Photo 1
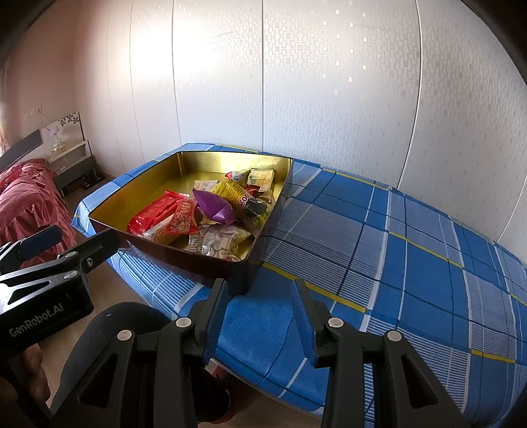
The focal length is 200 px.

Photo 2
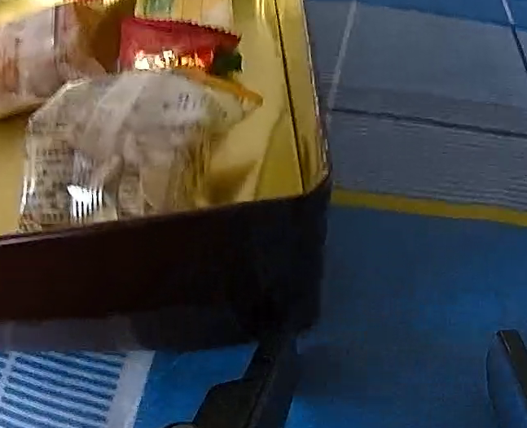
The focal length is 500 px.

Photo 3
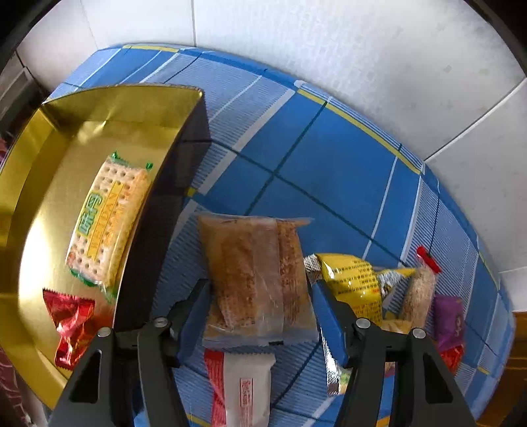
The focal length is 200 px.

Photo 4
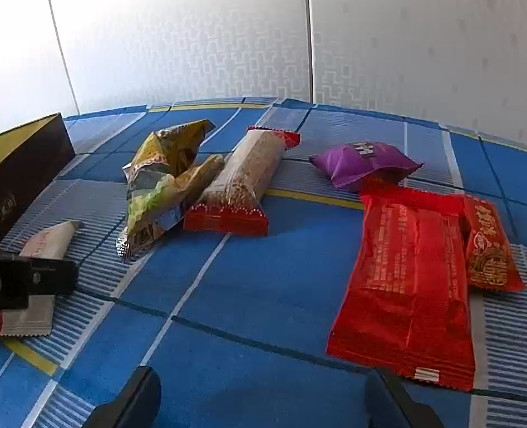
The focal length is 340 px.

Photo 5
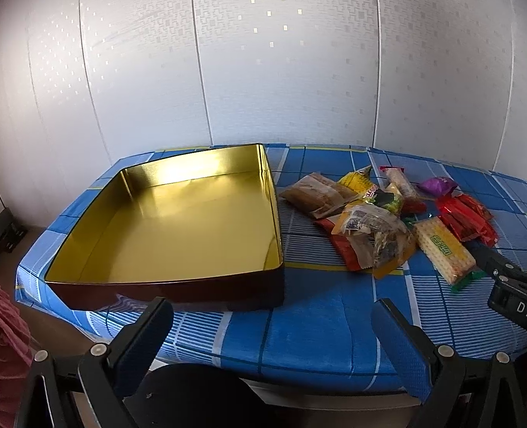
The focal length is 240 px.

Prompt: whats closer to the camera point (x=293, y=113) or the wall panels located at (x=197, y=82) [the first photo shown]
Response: Point (x=293, y=113) is the nearer one.

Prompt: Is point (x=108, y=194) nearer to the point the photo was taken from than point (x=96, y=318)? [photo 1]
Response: no

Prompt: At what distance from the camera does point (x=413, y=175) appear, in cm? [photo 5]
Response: Approximately 36.7 cm.

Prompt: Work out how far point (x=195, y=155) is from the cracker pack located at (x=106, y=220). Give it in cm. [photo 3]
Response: Straight line: 8.5 cm.

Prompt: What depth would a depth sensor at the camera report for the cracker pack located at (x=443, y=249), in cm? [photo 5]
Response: I'd say 20.3 cm.

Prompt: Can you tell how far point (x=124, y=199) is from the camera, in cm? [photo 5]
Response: About 38.4 cm from the camera.

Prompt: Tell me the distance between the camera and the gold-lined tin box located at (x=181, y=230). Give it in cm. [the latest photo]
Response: The gold-lined tin box located at (x=181, y=230) sits about 30.0 cm away.

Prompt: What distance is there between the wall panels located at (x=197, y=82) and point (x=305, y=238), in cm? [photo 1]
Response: 62.3 cm or so.

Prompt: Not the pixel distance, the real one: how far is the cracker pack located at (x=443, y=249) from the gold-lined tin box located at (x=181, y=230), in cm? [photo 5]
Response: Roughly 32.1 cm.

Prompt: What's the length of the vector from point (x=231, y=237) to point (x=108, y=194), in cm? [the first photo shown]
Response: It comes to 39.1 cm.

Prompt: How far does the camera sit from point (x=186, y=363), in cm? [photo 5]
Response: Roughly 17.0 cm from the viewpoint.

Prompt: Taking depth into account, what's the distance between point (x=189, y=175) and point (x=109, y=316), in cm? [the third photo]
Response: That's roughly 13.1 cm.

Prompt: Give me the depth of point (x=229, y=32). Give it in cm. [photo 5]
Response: Its depth is about 39.6 cm.

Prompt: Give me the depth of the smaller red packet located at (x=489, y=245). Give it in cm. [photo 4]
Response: Maybe 14.7 cm.

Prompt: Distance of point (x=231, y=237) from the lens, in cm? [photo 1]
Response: Point (x=231, y=237) sits about 21.5 cm away.

